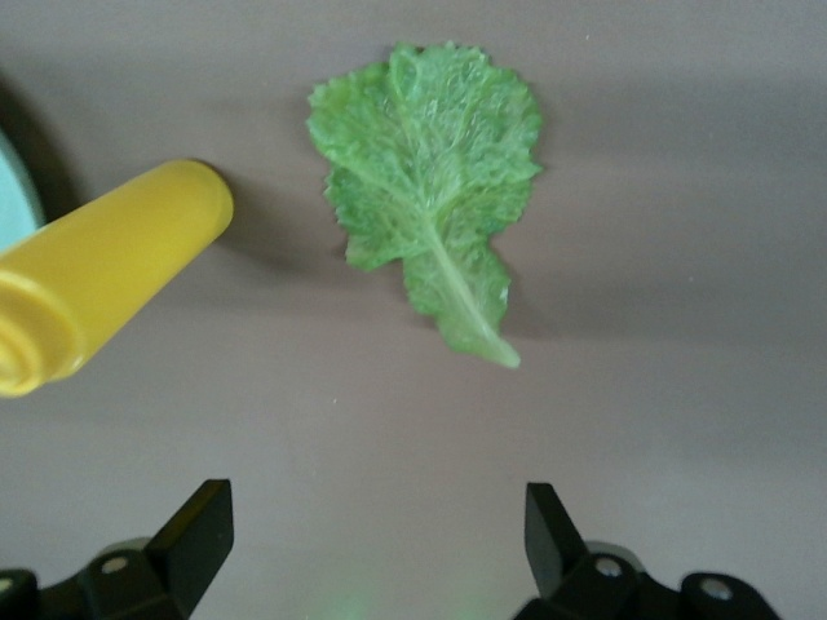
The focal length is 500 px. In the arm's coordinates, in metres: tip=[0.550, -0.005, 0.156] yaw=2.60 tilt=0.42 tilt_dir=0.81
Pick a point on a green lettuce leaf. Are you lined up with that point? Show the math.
Green lettuce leaf: at (427, 132)
Going straight down, the gripper lands at: (417, 295)
Gap right in the picture ≈ 0.005 m
Gap up in the picture ≈ 0.088 m
Picture right, in the arm's axes = (cos(yaw), sin(yaw)) = (cos(2.60), sin(2.60)) = (-0.857, 0.516)
Picture up, in the arm's axes = (-sin(yaw), cos(yaw)) = (-0.516, -0.857)
Move = gap right * picture right + gap up * picture up = 0.005 * (-0.857, 0.516) + 0.088 * (-0.516, -0.857) = (-0.050, -0.073) m
Target = tip + move = (0.550, -0.005) + (-0.050, -0.073) = (0.500, -0.078) m
Distance to move = sqrt((-0.050)^2 + (-0.073)^2) = 0.088 m
Lined up (within 0.02 m)? 0.088 >= 0.02, so no
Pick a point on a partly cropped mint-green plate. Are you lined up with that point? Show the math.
Partly cropped mint-green plate: at (21, 213)
Going straight down, the gripper lands at: (417, 295)
Gap right in the picture ≈ -0.233 m
Gap up in the picture ≈ 0.040 m
Picture right, in the arm's axes = (cos(yaw), sin(yaw)) = (cos(2.60), sin(2.60)) = (-0.857, 0.516)
Picture up, in the arm's axes = (-sin(yaw), cos(yaw)) = (-0.516, -0.857)
Move = gap right * picture right + gap up * picture up = -0.233 * (-0.857, 0.516) + 0.040 * (-0.516, -0.857) = (0.179, -0.155) m
Target = tip + move = (0.550, -0.005) + (0.179, -0.155) = (0.729, -0.160) m
Distance to move = sqrt(0.179^2 + (-0.155)^2) = 0.237 m
Lined up (within 0.02 m)? 0.237 >= 0.02, so no
